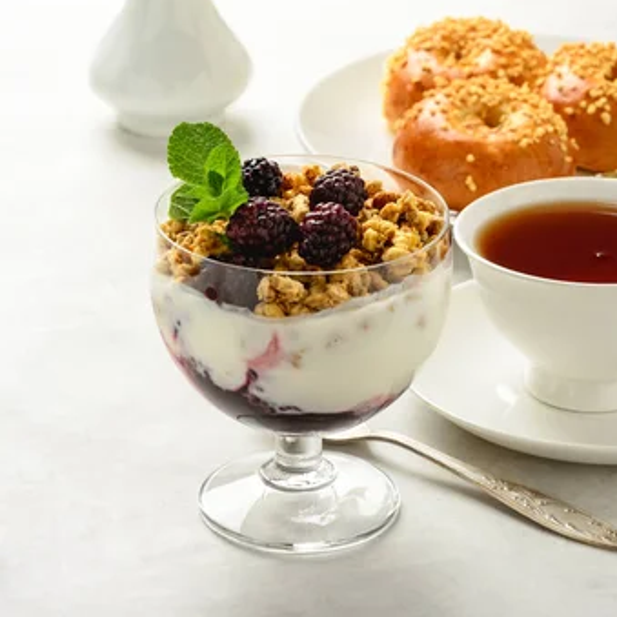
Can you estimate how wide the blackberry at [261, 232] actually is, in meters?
0.022 meters
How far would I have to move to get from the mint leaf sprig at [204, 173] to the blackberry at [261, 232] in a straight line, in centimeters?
4.4 centimeters
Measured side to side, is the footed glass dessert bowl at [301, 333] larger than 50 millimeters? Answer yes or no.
Yes
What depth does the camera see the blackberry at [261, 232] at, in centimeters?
83.8 centimeters
